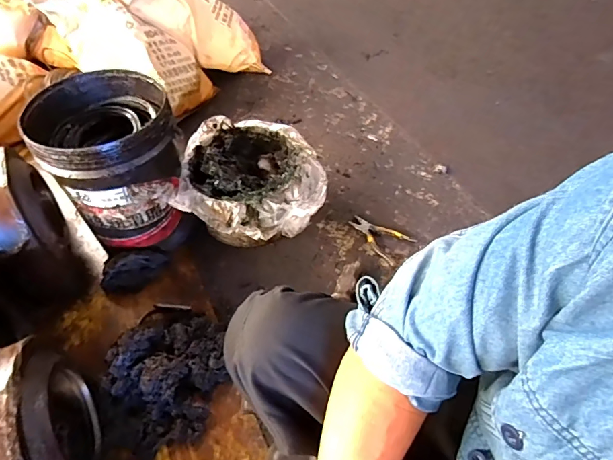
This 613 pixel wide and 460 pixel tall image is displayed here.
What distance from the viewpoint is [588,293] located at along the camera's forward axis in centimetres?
22.7

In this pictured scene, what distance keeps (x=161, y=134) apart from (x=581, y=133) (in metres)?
1.385

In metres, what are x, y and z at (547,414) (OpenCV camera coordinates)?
(0.151, 0.116, 0.260)

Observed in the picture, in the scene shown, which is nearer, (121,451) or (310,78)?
(121,451)

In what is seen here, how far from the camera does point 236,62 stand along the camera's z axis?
1594mm

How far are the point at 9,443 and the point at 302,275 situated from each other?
654 millimetres

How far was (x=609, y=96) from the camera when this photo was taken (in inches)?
62.06

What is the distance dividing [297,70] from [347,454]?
1567 millimetres

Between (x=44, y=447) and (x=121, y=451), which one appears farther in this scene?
(x=121, y=451)

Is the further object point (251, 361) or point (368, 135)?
point (368, 135)

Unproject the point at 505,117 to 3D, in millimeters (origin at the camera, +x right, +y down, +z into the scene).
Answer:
(703, -397, 1459)

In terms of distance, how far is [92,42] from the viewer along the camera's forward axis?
4.481 ft

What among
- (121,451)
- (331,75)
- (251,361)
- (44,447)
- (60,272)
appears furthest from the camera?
(331,75)

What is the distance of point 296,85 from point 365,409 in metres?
1.435

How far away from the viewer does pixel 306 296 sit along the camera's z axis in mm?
475

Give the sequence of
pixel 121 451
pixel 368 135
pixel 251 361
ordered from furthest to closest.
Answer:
pixel 368 135, pixel 121 451, pixel 251 361

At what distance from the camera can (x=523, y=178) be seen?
1236 mm

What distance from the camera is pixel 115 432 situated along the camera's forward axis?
2.587 ft

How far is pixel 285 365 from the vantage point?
0.425m

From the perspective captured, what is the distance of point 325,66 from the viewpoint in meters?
1.706

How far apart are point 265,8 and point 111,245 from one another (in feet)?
5.010

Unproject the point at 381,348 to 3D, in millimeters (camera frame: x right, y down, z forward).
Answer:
(67, 106, 369)

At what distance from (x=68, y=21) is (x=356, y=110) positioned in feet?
3.290
